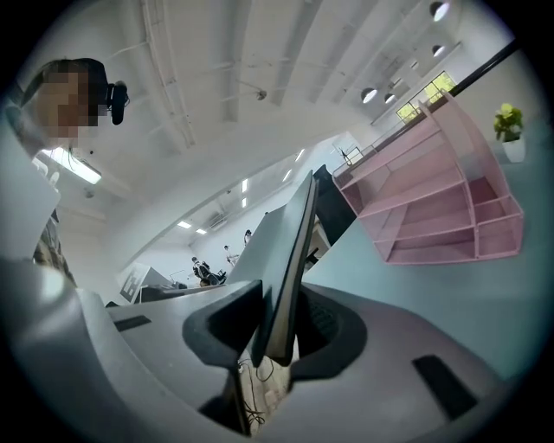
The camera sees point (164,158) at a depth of 2.0 m.
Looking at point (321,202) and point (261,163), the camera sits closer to point (321,202).
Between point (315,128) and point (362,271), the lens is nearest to point (362,271).
